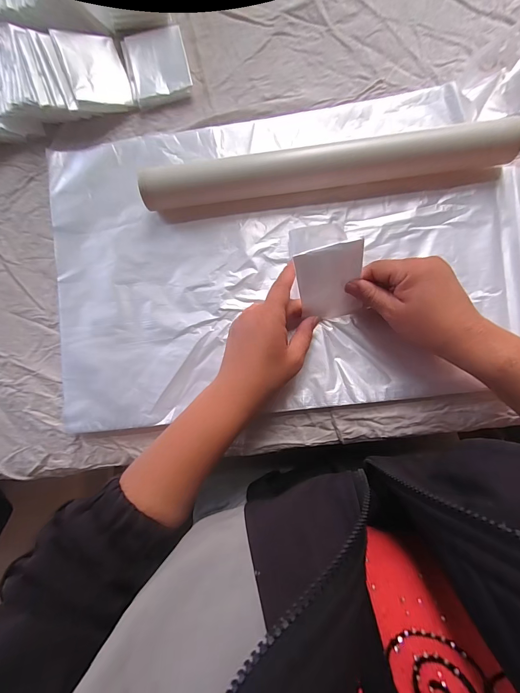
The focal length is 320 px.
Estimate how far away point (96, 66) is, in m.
0.358
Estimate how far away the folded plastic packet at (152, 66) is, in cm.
36.8
